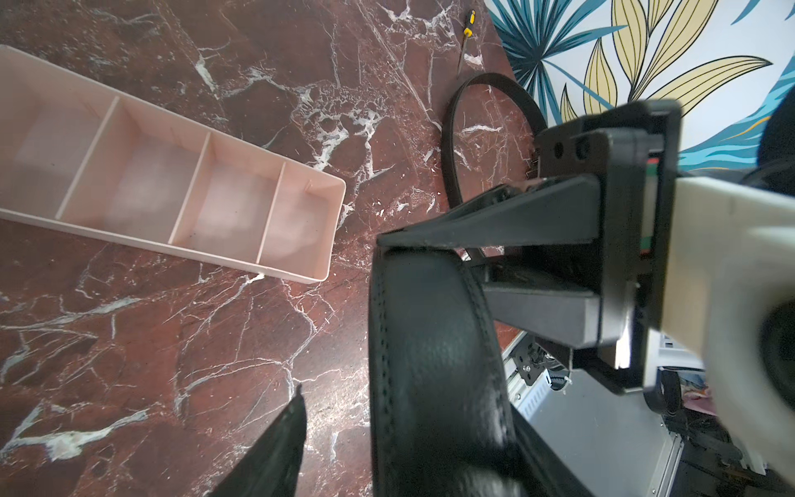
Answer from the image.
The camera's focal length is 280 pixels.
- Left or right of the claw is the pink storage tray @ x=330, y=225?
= left
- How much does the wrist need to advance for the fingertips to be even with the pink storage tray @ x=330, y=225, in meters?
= 0.287
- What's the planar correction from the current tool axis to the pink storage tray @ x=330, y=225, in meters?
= 0.090 to the left, 0.058 down
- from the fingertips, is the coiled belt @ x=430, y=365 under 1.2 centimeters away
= no
